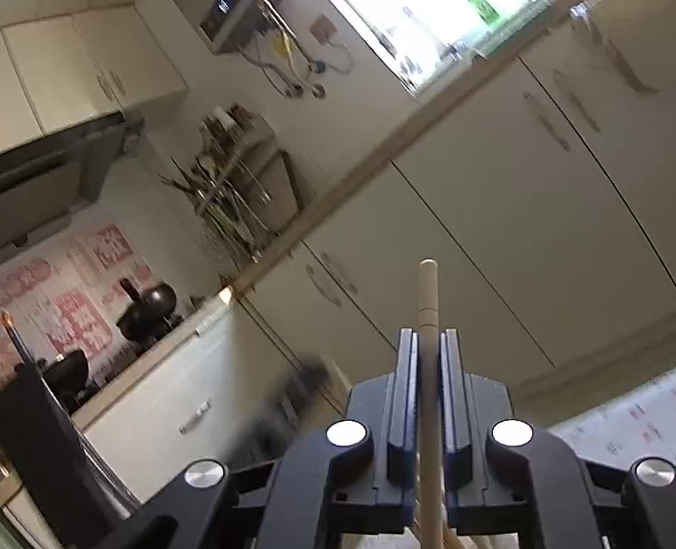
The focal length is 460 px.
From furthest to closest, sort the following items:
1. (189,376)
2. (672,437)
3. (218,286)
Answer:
(218,286)
(189,376)
(672,437)

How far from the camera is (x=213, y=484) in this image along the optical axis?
0.071 m

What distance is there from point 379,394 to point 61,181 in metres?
1.822

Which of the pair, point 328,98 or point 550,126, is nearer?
point 550,126

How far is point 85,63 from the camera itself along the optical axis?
161.1 cm

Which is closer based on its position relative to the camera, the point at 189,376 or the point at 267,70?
the point at 189,376

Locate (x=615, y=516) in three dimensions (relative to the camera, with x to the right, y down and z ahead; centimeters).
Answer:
(4.4, 4.3, 5.9)

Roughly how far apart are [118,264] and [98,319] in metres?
0.275

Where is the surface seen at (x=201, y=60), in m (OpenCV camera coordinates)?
(-0.645, -0.921, 1.819)

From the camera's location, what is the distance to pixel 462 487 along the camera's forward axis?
0.233 feet

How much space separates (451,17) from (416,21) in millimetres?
133

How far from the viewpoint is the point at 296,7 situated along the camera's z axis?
4.925ft

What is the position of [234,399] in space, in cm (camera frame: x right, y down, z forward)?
(-32.5, 38.1, 134.2)

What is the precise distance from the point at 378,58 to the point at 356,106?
0.197 metres

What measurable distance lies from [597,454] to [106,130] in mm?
1730

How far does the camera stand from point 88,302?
168.3cm

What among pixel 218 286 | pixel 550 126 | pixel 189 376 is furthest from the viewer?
pixel 218 286

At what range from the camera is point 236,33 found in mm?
1541

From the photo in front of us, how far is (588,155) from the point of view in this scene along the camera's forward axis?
0.774 m

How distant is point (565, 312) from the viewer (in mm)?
968

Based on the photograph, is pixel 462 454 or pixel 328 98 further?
pixel 328 98

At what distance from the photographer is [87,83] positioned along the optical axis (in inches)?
62.62

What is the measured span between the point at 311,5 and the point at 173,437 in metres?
1.497
